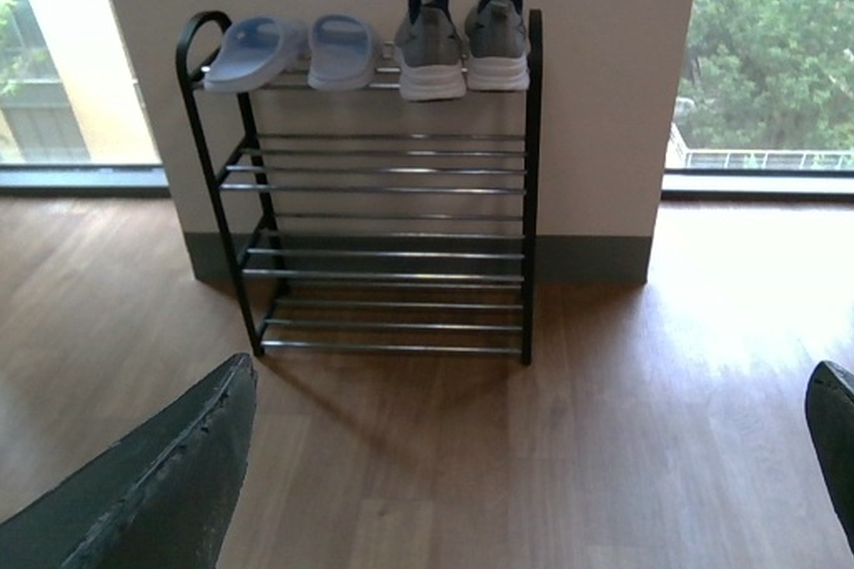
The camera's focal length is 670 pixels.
In this image, is the grey sneaker @ x=428, y=42 narrower than 1.5 in?
A. No
B. Yes
A
Quick one: depth of the grey sneaker @ x=428, y=42?
A. 35.1 in
B. 74.8 in
A
